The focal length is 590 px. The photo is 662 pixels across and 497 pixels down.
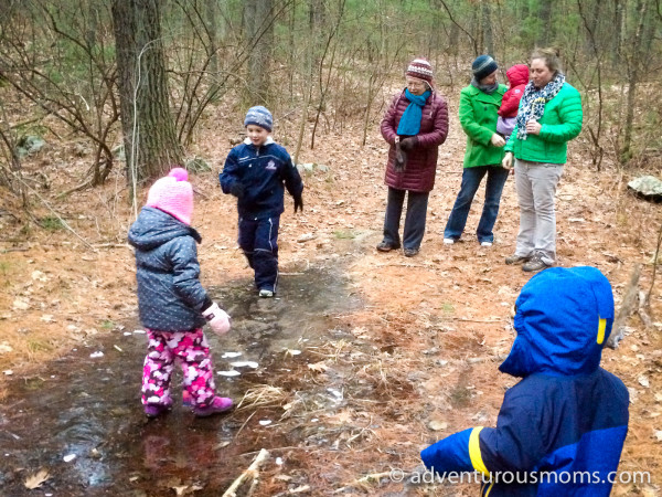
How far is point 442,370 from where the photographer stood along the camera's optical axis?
4.49m

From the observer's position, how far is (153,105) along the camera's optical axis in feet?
28.2

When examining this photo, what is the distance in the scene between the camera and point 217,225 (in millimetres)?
8172

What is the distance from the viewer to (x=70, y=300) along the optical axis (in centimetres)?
555

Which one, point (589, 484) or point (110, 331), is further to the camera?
point (110, 331)

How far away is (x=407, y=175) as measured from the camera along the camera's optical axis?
21.9ft

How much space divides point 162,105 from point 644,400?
7.29 m

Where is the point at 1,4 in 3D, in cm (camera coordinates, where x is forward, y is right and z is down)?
(791, -441, -326)

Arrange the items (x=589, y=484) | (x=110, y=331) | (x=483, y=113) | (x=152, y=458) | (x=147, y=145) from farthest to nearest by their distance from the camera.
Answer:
(x=147, y=145), (x=483, y=113), (x=110, y=331), (x=152, y=458), (x=589, y=484)

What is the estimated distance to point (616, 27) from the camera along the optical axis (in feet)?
44.5

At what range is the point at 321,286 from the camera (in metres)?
6.31

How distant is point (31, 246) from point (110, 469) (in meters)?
3.88

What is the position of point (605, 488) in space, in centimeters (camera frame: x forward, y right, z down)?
(204, 95, 83)

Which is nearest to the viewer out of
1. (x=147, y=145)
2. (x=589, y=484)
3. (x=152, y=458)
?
(x=589, y=484)

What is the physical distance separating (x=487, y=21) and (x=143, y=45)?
1107cm

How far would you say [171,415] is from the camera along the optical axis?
386 cm

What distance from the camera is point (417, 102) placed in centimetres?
645

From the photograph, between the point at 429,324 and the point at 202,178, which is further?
the point at 202,178

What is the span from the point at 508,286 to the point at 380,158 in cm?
685

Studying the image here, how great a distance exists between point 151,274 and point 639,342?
3.90 meters

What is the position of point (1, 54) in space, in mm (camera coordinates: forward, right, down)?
(7773, -4336, -2549)

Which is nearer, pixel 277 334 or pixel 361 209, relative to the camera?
pixel 277 334

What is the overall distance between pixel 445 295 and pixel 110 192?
548 centimetres
